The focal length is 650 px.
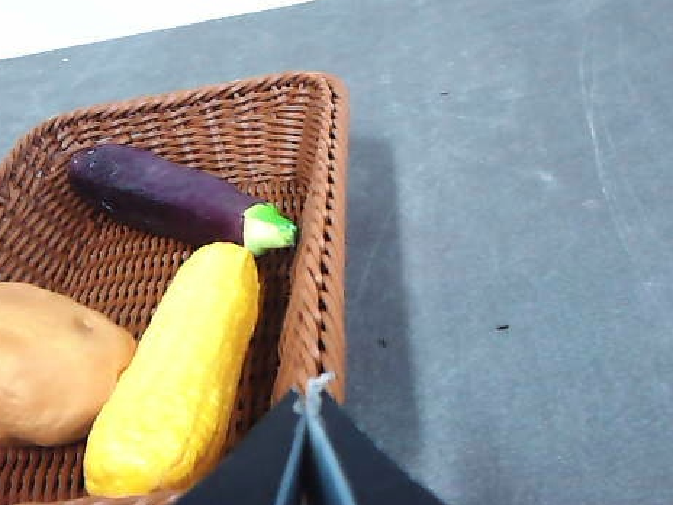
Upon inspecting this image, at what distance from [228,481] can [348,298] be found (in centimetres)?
23.0

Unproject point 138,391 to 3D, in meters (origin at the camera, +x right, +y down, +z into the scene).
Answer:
(-0.066, 0.047, 0.216)

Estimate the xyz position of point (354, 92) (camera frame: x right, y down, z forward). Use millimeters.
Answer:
(14, -122, 503)

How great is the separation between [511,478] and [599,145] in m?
0.227

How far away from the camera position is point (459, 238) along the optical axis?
339mm

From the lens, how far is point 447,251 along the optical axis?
332 millimetres

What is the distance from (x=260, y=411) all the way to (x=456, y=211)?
0.161m

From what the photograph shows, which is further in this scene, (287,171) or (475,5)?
(475,5)

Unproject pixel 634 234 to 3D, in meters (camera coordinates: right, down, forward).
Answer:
(0.141, -0.008, 0.317)

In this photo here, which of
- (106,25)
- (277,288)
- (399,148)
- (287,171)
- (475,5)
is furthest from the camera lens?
(106,25)

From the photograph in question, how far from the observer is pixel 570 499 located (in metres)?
0.218

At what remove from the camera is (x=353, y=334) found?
0.296 metres

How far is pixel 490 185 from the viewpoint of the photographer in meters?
0.373

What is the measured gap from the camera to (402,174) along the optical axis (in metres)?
0.399

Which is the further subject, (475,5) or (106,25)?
(106,25)

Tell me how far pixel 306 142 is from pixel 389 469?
302 mm

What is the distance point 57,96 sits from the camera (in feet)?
2.005

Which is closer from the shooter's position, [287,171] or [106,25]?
[287,171]

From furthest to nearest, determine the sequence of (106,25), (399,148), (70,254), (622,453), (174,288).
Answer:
(106,25)
(399,148)
(70,254)
(174,288)
(622,453)

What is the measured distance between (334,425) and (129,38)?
700mm

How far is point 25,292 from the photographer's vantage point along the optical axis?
9.67 inches

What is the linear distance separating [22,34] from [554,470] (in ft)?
2.402

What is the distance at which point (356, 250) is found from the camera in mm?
347
